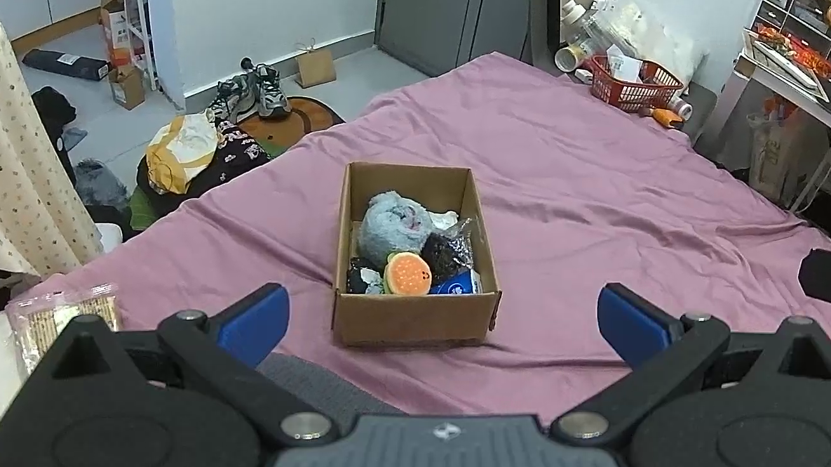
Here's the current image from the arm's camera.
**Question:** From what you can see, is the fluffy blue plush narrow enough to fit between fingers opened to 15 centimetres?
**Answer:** Yep.

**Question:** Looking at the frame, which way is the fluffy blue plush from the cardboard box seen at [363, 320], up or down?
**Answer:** up

